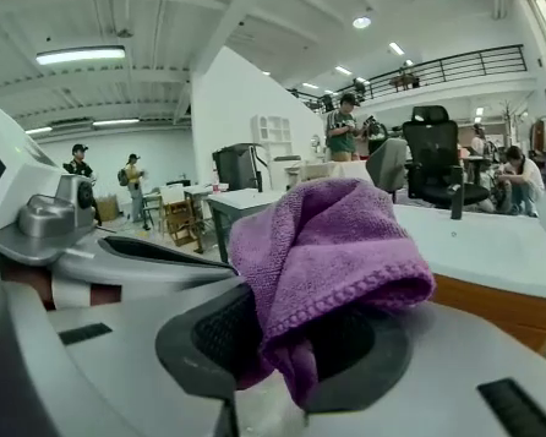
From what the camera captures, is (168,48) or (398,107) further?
(398,107)

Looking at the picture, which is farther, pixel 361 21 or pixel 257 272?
pixel 361 21

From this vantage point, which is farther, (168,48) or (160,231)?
(160,231)

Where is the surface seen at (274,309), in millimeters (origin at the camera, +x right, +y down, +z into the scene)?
(1, 41, 83)

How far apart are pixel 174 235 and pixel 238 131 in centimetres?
231.5

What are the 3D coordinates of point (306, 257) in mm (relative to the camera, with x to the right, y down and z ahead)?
(15, 18, 85)

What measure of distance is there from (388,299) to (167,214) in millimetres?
2615

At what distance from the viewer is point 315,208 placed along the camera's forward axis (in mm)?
101

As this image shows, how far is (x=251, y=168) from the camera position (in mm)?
2783

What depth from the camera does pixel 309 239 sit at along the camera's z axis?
9.7 cm

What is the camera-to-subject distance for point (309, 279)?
3.04 inches

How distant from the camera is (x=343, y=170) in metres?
1.67

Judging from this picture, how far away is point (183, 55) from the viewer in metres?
2.12

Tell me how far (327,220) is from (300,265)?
0.092 feet

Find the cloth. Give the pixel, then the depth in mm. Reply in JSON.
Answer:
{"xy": [325, 262], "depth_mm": 79}

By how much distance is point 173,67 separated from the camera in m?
2.42

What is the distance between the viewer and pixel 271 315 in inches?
3.31

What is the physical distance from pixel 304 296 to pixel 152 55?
3653 mm
